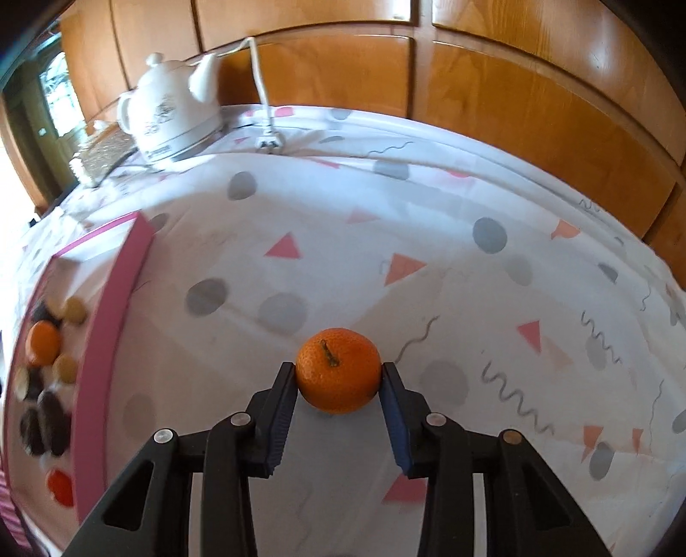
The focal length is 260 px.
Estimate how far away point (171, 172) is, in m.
0.268
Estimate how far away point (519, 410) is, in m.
0.118
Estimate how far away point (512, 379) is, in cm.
12.9
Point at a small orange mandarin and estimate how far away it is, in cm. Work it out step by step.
Location: (339, 362)
Edge pixels: (295, 371), (380, 371)
Span in the image = 380 − 295 = 85 px
Real span ≈ 3.7 cm
Distance = focal length × real span ÷ span in the image = 260 × 3.7 ÷ 85 = 11.3 cm
